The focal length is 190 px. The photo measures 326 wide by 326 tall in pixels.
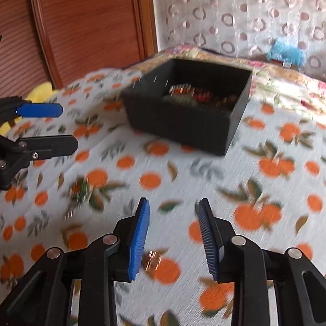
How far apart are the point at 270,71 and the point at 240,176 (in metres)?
1.170

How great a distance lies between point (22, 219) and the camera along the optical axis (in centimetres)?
16.7

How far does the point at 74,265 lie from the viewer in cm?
6.2

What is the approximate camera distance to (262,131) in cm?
21.4

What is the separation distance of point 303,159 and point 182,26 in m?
2.186

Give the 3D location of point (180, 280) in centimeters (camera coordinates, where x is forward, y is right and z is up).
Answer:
(12.1, 1.2, -8.8)

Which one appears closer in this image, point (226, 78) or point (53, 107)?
point (53, 107)

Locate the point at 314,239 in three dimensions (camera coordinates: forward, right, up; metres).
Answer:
(0.118, 0.133, -0.070)

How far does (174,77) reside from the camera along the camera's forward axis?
0.922ft

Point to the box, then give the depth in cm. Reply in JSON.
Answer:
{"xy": [181, 126], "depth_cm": 19.0}

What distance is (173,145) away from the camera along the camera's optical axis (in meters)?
0.215

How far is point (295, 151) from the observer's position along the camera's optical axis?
185 millimetres

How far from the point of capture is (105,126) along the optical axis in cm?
25.6

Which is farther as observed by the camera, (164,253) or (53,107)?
(53,107)

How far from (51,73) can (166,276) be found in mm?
972

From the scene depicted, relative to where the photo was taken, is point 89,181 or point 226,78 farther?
point 226,78

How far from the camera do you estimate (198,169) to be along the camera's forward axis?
7.41 inches

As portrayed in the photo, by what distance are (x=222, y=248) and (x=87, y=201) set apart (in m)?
0.146
